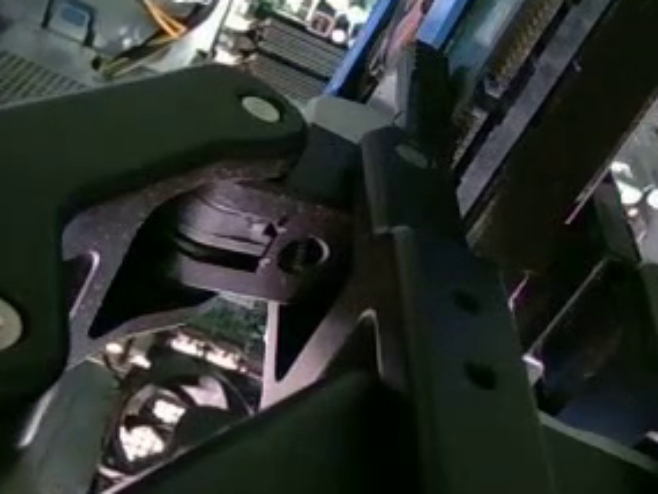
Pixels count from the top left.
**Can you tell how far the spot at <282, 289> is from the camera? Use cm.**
11.9 cm

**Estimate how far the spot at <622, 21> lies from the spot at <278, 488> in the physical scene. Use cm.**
7.3 cm

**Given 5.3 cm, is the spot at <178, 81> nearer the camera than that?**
no

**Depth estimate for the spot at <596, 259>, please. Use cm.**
12.7 cm

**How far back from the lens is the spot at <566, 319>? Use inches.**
5.1 in

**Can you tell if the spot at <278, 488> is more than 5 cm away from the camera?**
yes

